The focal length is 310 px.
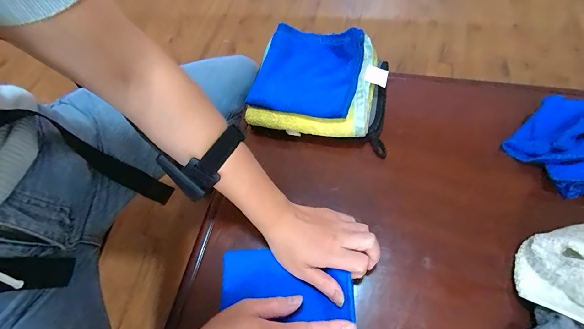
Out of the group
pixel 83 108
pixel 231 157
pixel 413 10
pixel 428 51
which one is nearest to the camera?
pixel 231 157

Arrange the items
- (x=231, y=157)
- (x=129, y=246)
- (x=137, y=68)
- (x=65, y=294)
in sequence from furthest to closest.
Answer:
(x=129, y=246), (x=65, y=294), (x=231, y=157), (x=137, y=68)

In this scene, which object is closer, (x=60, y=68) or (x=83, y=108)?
(x=60, y=68)

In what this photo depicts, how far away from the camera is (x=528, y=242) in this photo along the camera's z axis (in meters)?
0.353

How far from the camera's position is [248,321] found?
293mm

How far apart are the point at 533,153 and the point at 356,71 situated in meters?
0.256

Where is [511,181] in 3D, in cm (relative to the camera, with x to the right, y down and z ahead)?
(29.0, 2.3, 40.8)

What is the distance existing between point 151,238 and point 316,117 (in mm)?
697

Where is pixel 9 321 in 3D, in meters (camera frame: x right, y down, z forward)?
(-0.294, 0.164, 0.323)

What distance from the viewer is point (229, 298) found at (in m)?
0.343

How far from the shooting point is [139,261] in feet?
2.804

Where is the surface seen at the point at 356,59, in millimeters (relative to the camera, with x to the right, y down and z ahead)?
(93, -151, 447)

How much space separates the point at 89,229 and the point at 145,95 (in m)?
0.245

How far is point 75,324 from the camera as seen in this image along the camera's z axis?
1.212 feet

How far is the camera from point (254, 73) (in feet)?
1.850

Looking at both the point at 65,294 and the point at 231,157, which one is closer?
the point at 231,157

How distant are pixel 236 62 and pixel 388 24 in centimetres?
90.3

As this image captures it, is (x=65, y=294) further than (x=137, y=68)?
Yes

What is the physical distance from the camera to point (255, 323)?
0.292 metres

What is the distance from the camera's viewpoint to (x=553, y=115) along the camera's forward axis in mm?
404

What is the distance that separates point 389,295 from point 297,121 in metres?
0.247

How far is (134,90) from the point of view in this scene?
27.2cm

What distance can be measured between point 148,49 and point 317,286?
0.933 feet
